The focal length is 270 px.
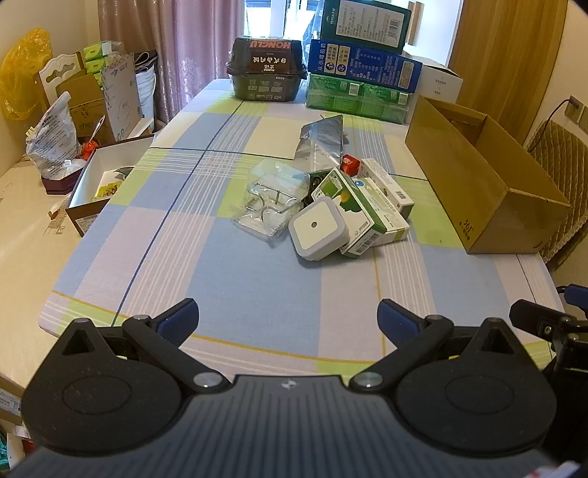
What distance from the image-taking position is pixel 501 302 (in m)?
0.304

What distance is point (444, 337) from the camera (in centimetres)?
7.7

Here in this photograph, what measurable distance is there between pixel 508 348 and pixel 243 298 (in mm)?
259

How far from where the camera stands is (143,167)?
17.38 inches

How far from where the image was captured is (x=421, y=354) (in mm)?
69

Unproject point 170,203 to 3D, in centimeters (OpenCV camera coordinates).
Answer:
(-17.7, -4.8, 38.2)

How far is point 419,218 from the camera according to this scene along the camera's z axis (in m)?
0.409

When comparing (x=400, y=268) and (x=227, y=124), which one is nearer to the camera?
(x=400, y=268)

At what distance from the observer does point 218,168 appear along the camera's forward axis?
1.476ft

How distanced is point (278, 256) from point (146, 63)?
4.850 feet

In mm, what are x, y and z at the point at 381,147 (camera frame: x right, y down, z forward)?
(199, -189, 551)

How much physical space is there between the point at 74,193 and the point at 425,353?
87.1 centimetres

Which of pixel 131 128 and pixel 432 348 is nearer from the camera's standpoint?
pixel 432 348

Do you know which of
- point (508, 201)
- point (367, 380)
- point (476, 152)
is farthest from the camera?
point (476, 152)

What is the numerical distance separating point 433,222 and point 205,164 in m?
0.398

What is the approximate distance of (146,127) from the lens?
1.258 meters

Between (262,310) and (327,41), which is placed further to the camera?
(327,41)

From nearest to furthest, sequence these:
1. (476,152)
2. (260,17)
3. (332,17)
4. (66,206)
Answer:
(476,152) → (332,17) → (66,206) → (260,17)

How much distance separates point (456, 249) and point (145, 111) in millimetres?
1656

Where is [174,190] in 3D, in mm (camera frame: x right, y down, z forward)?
(-181, -70, 402)

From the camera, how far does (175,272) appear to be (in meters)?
0.301

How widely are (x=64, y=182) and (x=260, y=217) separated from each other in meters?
0.892

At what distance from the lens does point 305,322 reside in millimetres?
277
